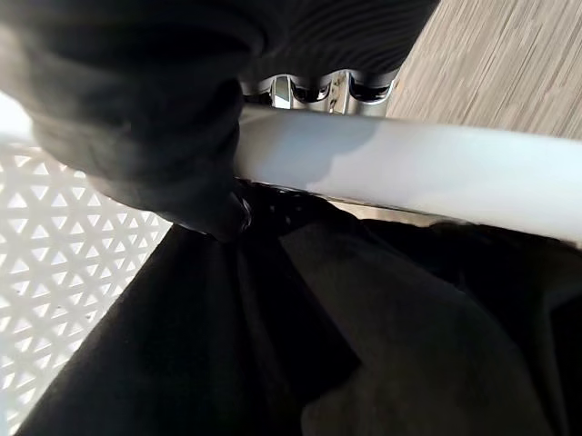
Query: Give me the direct distance from point (534,231) to point (492,171). Measure in cm. Tell me briefly.
Result: Looks like 2.5 centimetres.
Query: how far away is point (175,161) from the camera in this shot
Measure in cm. Answer in a sentence.
Result: I'd say 6.2 centimetres.
Query: Depth of point (245,97) from the viewer, in cm? Tell me briefly.
Result: Approximately 9.9 centimetres.
Query: depth of point (534,231)
Measure in cm. Answer in a sentence.
Result: It's 9.1 centimetres away.
Query: Length of the straight line joining point (332,156) and point (245,97), in cm? Tell me briefly.
Result: Approximately 3.7 centimetres.
